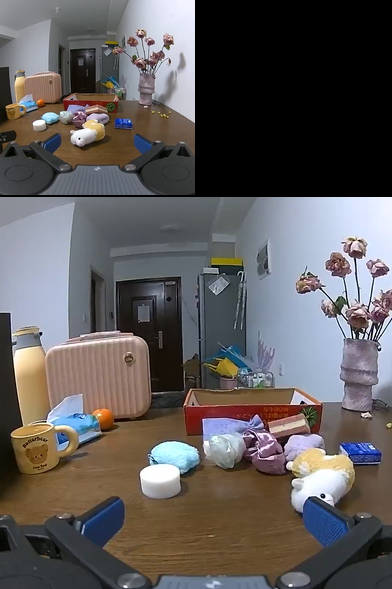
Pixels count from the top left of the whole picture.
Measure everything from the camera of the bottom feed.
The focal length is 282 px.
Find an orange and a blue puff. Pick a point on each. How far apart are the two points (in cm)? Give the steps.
Orange: pixel (103, 417), depth ≈ 68.9 cm
Blue puff: pixel (174, 456), depth ≈ 46.5 cm
Gap across the image ≈ 23.2 cm
Depth gap = 68.9 − 46.5 = 22.4 cm
Straight-line distance = √(gap across the image² + depth gap²) = √(23.2² + 22.4²) = 32.2 cm
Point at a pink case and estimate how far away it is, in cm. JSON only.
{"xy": [100, 373], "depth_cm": 72.2}
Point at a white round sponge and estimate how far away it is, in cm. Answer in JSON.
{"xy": [159, 481], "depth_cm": 38.9}
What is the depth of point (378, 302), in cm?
66.0
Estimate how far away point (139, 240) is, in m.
3.709
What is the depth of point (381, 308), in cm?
66.2
